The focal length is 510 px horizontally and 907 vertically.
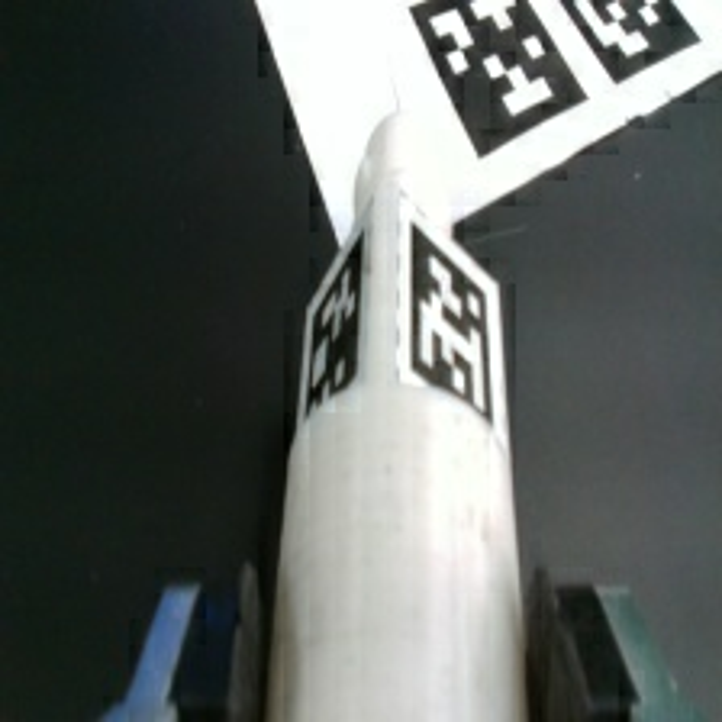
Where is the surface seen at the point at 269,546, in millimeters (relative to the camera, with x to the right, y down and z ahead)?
(-22, 24, 114)

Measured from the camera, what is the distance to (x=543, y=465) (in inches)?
5.05

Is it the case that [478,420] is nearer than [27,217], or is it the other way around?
[478,420]

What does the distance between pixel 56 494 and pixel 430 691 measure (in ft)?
0.291

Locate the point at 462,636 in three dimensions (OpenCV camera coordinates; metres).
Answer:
(0.015, 0.024, 0.077)

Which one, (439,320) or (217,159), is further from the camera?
(217,159)

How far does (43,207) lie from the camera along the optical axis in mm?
141

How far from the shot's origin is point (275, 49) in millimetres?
174

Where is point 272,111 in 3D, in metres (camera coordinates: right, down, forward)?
(-0.030, -0.044, 0.164)

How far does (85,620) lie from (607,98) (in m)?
0.183

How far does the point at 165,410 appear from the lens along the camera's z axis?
0.123m

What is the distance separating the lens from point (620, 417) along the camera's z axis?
0.136m

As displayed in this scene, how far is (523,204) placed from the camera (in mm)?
160

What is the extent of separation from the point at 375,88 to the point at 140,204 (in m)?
0.077

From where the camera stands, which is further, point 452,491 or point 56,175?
point 56,175

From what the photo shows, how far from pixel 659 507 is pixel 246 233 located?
0.116 m

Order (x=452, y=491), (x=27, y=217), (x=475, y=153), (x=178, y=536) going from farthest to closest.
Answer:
(x=475, y=153) → (x=27, y=217) → (x=178, y=536) → (x=452, y=491)

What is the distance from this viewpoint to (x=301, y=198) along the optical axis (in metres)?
0.152

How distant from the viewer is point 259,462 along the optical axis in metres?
0.121

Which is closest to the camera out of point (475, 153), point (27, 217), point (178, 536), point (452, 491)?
point (452, 491)

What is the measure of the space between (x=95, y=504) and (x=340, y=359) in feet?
0.202

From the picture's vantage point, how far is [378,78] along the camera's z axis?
6.86 inches
